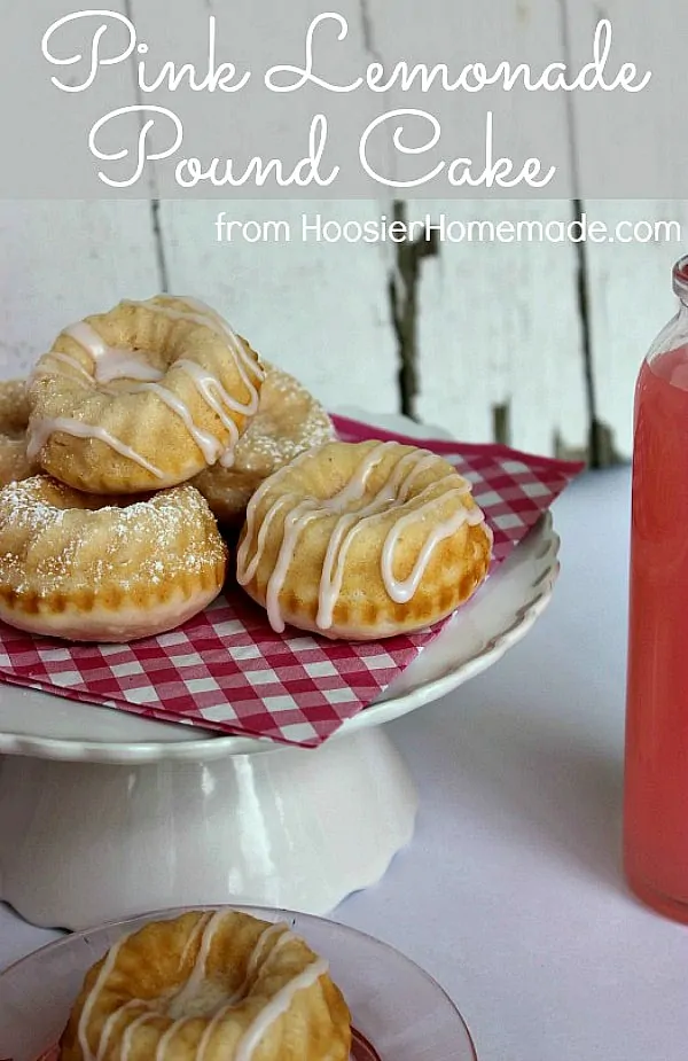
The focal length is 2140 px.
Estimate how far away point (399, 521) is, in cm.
75.5
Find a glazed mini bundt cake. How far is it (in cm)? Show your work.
Location: (209, 997)
Endpoints: (76, 1001), (339, 992)
Size in pixels = √((339 − 76)² + (1001 − 992)²) = 263 px
Physical size ≈ 8.2 cm
Depth = focal length × physical size ÷ size in pixels = 2140 × 8.2 ÷ 263 = 66.7 cm
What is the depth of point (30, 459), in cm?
79.8
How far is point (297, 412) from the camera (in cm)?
85.1
